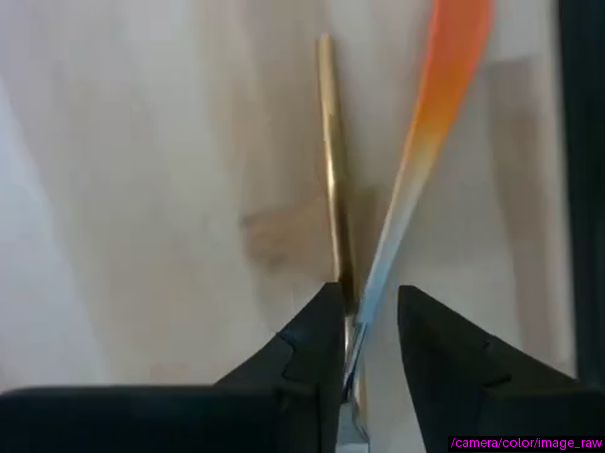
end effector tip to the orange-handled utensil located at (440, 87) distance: 61 millimetres
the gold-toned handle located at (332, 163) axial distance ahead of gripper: 12 millimetres
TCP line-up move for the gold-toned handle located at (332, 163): 11 millimetres left, 35 millimetres up
